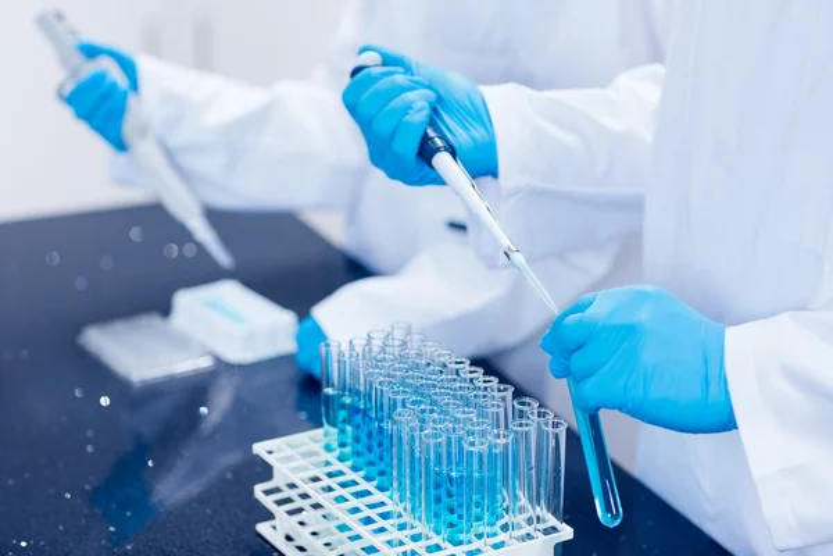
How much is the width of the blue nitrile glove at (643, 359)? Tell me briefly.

Best guess: 0.09 meters.

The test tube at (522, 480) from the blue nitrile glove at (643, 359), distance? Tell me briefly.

I get 0.12 meters.

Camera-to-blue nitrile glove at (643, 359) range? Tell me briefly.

Maybe 1.26 meters.

